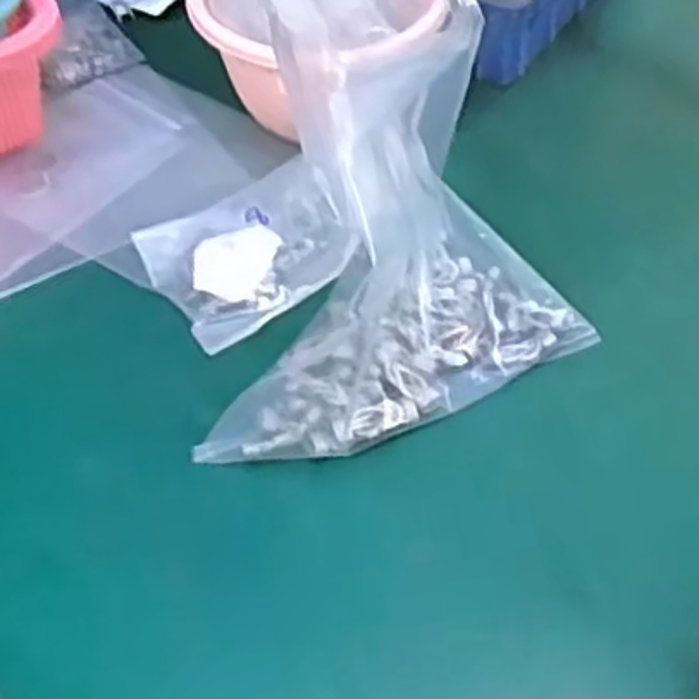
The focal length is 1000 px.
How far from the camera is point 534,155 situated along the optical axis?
63.6cm

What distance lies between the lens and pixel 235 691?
43.2 cm

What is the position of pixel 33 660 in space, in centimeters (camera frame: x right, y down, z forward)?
(-12.7, 12.9, 44.3)

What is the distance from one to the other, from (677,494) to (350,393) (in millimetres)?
171

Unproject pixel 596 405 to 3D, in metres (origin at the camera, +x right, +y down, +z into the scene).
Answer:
(0.130, 0.030, 0.509)

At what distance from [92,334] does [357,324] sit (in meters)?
0.137

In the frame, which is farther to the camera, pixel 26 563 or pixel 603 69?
pixel 603 69

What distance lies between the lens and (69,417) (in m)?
0.513

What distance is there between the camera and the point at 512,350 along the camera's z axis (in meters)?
0.521

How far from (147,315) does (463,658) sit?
0.247 meters

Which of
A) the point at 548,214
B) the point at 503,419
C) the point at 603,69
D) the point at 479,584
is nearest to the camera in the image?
the point at 479,584

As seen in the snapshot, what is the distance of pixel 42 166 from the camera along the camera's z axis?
62.7 cm

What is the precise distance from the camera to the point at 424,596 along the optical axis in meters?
0.453

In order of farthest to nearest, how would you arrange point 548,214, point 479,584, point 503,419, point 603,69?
1. point 603,69
2. point 548,214
3. point 503,419
4. point 479,584

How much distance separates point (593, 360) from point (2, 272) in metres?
0.322

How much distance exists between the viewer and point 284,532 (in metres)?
0.476

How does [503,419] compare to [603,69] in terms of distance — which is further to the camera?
[603,69]

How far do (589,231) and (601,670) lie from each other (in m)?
0.273

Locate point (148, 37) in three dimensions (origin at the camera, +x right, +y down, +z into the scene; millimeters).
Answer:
(-133, -215, 718)

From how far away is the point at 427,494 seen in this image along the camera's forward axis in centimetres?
48.3

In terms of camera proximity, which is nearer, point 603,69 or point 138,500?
point 138,500

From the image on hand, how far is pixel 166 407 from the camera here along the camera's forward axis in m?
0.512

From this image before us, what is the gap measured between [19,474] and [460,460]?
206 millimetres
